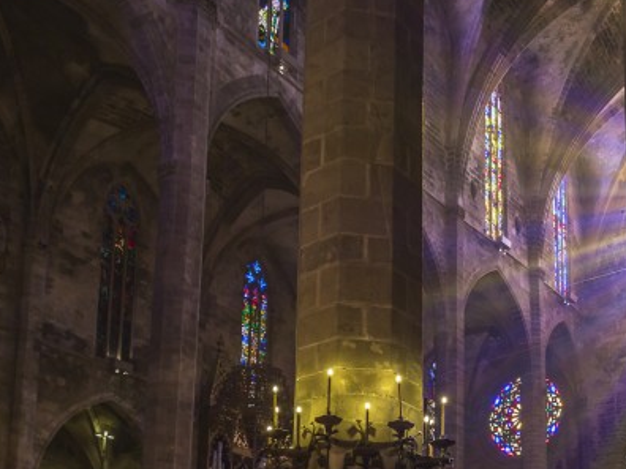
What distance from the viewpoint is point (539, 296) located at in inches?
1408

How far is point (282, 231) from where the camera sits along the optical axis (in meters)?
34.5

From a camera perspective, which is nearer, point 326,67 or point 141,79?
point 326,67

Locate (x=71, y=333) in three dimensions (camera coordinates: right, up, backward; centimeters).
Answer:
(-578, -242, -2877)

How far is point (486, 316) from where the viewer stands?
38.0m

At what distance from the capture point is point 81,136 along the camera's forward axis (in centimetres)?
2871

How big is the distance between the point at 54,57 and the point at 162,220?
678 cm

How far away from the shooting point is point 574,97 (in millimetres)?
36420

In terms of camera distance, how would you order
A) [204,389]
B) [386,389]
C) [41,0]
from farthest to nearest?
[204,389], [41,0], [386,389]

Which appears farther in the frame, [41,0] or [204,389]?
[204,389]

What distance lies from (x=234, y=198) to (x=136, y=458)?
24.3 feet

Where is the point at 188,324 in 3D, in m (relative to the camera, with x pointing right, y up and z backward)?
(-2.28, -1.67, -21.91)

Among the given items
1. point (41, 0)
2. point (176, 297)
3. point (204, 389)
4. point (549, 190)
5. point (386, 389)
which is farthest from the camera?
point (549, 190)

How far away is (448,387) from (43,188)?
441 inches

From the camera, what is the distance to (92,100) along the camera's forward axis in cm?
2812

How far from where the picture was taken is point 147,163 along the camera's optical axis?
3108 cm

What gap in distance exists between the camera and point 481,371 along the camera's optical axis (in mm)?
41121

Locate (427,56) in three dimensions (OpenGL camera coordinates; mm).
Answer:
(3072, 4729, -31762)

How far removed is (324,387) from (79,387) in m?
19.9

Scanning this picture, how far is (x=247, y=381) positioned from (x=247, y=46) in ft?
29.3

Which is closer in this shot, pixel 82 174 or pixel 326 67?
pixel 326 67

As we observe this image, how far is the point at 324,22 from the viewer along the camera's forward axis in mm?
10849

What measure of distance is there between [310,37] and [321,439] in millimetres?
3785
